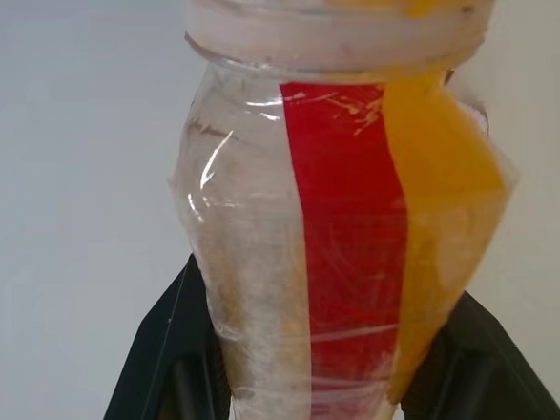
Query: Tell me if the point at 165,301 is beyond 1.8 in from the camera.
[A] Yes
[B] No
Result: A
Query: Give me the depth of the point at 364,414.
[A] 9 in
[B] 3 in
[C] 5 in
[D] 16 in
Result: B
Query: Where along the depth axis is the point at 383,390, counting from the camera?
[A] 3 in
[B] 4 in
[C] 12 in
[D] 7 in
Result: A
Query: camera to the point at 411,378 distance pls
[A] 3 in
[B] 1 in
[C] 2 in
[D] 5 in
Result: A
